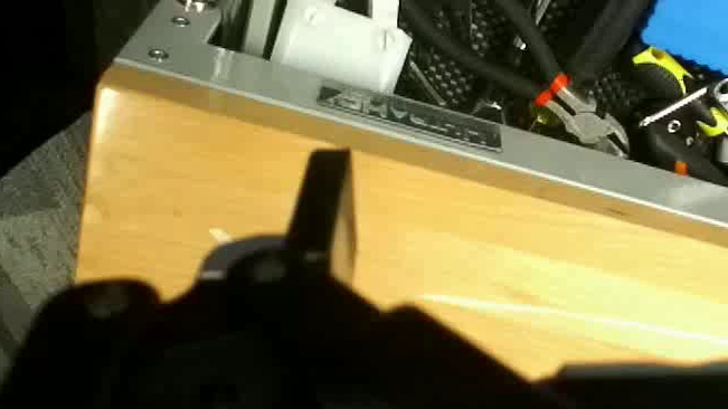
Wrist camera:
Work out how far the spot at (697,58) is from the camera's viewpoint.
A. 85.8 centimeters
B. 45.0 centimeters
=> B
How far does the spot at (48,279) sit from the spot at (126,294)?
A. 86.0 centimeters
B. 43.3 centimeters
C. 170.8 centimeters
=> C
Does the spot at (126,294) appear deeper in the image than the spot at (208,229)?
A. Yes
B. No
=> B
What's the distance from my viewpoint to the spot at (48,279)?
A. 54.9 centimeters
B. 171.0 centimeters
C. 301.9 centimeters
D. 96.9 centimeters
=> B
The spot at (255,396) — depth?
A. 23.7 centimeters
B. 11.1 centimeters
=> B
So is the spot at (95,316) further from the camera than 30 centimeters, would you say?
A. No
B. Yes
=> A
